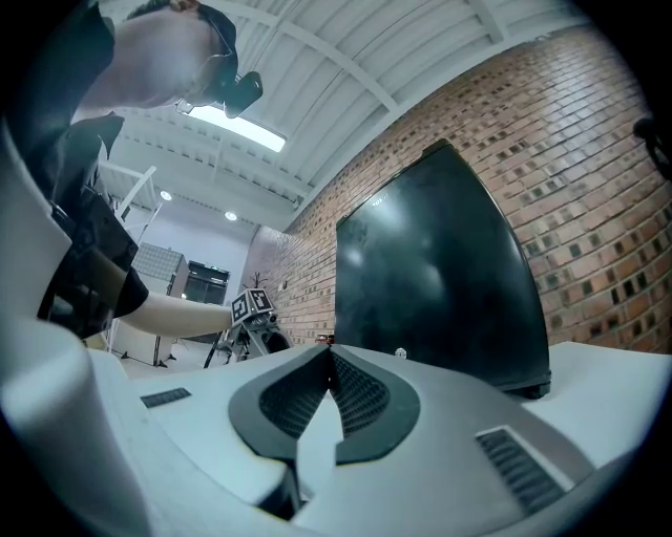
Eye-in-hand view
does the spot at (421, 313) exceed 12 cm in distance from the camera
Yep.
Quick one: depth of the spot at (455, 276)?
20.3 cm.
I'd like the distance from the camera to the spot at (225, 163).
174.9 cm.
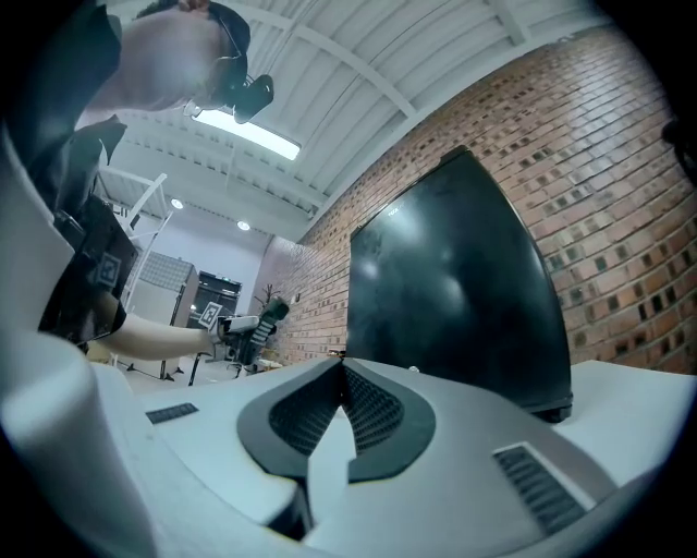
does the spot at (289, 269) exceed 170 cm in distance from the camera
Yep.
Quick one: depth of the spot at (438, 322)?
22.7 cm.
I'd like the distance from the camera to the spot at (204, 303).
476.4 cm.
